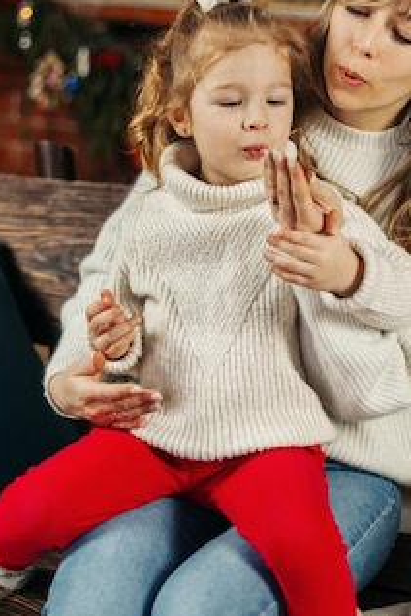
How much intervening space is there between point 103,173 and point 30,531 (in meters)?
2.60

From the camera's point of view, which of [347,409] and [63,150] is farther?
[63,150]

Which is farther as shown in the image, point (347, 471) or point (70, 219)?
point (70, 219)

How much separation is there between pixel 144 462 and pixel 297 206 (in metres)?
0.36

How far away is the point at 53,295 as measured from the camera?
2.31 metres

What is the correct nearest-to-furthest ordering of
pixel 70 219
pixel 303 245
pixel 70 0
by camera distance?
pixel 303 245 → pixel 70 219 → pixel 70 0

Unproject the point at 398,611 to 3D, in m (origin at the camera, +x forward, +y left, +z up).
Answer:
(1.86, -0.23, -0.36)

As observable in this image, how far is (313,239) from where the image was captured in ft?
5.39

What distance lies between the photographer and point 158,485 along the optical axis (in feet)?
5.87

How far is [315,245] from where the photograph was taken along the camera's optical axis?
64.7 inches

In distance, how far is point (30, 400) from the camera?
2.14 meters

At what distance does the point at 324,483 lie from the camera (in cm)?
175

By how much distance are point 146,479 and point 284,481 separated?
0.17m

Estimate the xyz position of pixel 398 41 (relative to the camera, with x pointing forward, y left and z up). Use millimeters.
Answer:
(1867, -232, 320)

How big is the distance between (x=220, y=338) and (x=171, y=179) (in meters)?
0.20

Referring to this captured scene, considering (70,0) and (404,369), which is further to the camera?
(70,0)

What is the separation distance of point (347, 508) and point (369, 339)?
0.70 feet

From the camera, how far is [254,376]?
5.86ft

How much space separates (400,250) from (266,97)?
23 centimetres

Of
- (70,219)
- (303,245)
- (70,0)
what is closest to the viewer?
(303,245)

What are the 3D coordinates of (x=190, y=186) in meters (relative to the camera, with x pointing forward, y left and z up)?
(1.83, 0.02, 0.14)

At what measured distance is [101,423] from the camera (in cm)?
180

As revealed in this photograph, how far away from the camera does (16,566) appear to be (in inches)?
71.7
